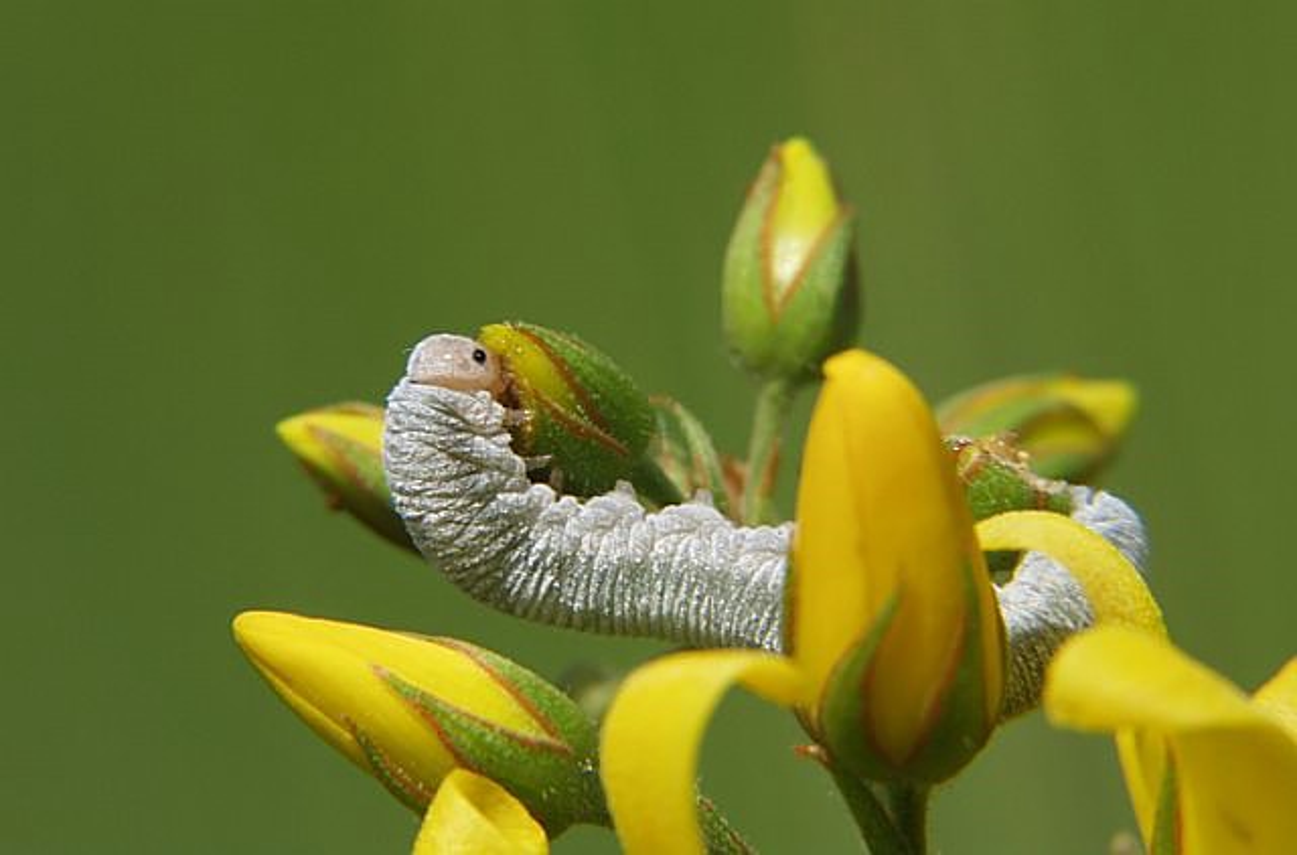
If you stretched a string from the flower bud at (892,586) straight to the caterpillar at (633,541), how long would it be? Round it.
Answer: 0.01 metres
